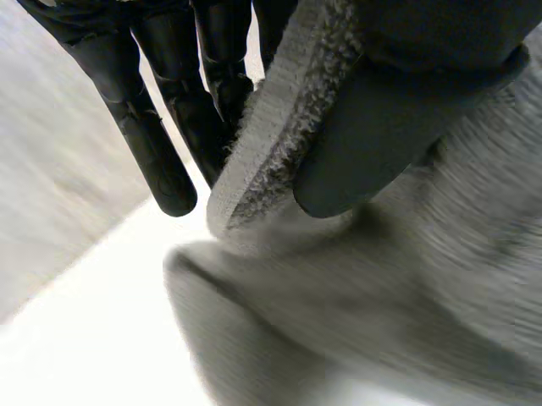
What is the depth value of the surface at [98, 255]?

~512 millimeters

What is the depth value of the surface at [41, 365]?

~343 millimeters

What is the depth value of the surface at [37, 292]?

~504 millimeters

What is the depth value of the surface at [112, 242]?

~532 millimeters

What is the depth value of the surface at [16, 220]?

~491 millimeters

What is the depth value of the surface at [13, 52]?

~497 millimeters

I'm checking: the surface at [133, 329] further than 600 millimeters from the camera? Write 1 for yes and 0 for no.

0

